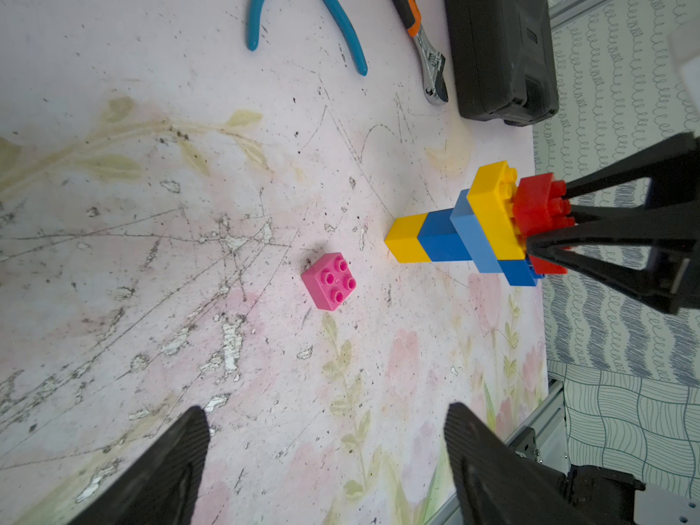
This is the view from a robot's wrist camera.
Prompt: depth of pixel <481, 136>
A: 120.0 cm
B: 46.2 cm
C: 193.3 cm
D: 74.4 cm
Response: B

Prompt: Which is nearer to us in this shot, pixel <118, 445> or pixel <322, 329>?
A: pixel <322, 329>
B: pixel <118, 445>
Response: B

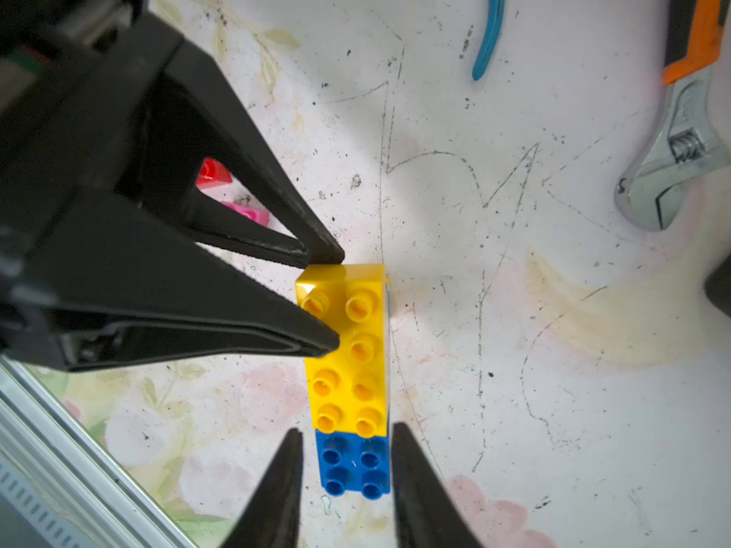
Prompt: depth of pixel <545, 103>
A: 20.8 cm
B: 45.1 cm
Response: A

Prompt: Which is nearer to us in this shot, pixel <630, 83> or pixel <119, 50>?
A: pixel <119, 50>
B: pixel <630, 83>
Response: A

